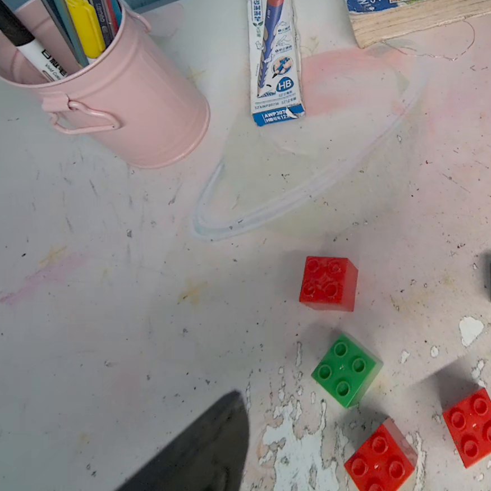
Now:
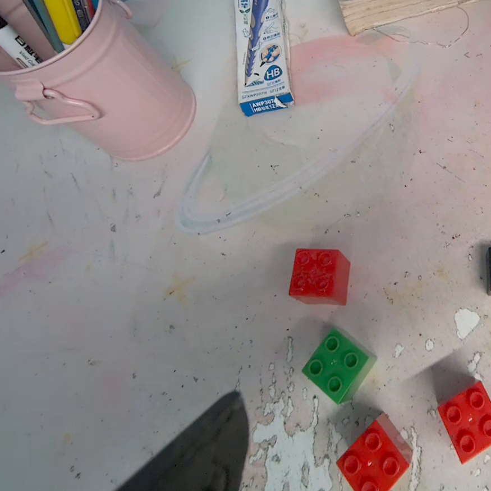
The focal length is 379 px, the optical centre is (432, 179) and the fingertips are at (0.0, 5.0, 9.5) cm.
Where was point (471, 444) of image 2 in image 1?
[475, 449]
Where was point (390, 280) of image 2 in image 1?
[397, 288]
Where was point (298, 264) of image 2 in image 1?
[308, 270]
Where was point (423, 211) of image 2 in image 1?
[429, 221]
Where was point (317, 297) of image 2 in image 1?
[326, 304]
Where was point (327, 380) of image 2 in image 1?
[336, 384]
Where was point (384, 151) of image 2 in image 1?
[391, 162]
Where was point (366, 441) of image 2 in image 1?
[373, 444]
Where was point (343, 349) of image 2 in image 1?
[351, 354]
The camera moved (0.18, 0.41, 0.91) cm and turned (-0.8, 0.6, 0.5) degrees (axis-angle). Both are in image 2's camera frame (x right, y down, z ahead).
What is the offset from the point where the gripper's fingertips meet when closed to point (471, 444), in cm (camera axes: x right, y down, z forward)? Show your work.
Match in image 1: (475, 449)
Lens distortion: small
Without the rotation = (475, 449) rotated by (0.8, -0.6, -0.5) degrees = (473, 440)
Disparity in y = 440 - 444 = -4 px, too small to triangulate
Depth ≈ 22.7 cm
Right of the camera ≈ 2.4 cm
Down from the camera ≈ 14.8 cm
Offset = (right, down, depth) - fingertips = (2.4, 14.8, 22.7) - (0.0, 5.0, 9.5) = (2.4, 9.8, 13.2) cm
Would closing now pinch that exact spot? no
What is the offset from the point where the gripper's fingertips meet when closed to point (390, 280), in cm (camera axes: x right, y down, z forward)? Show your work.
Match in image 1: (397, 288)
Lens distortion: small
Without the rotation = (397, 288) rotated by (0.8, -0.6, -0.5) degrees = (394, 283)
Disparity in x = 394 - 390 = 4 px, too small to triangulate
Depth ≈ 30.2 cm
Right of the camera ≈ -3.3 cm
Down from the camera ≈ 7.5 cm
Offset = (right, down, depth) - fingertips = (-3.3, 7.5, 30.2) - (0.0, 5.0, 9.5) = (-3.3, 2.5, 20.7) cm
Would closing now pinch that exact spot? no
